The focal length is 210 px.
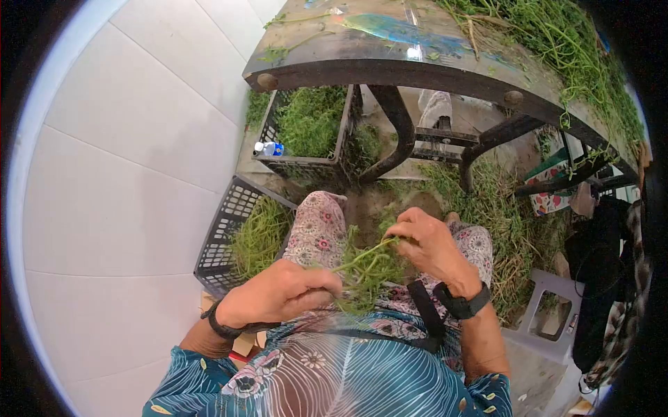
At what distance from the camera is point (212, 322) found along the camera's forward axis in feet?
0.686

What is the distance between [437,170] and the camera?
873mm

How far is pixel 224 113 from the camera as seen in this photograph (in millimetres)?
963

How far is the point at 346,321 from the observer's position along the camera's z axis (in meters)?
0.292

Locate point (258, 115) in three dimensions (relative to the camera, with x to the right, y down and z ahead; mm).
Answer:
(-437, -582, 1099)

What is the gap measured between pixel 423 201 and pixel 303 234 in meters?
0.651

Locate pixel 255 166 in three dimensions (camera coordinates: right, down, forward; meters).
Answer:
(-0.414, -0.258, 1.072)

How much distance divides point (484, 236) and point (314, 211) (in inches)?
15.10

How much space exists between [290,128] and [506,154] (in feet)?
3.547

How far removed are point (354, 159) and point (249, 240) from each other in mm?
572

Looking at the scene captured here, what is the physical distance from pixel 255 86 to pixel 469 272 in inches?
15.41

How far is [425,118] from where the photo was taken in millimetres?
535

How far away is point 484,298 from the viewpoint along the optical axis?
0.221m

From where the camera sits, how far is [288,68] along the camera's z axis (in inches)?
8.75

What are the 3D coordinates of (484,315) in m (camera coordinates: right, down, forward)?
(0.203, 0.134, 0.210)

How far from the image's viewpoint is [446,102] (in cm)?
46.0

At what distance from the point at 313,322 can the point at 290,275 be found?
17.7cm

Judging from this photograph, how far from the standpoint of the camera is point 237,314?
0.199 metres
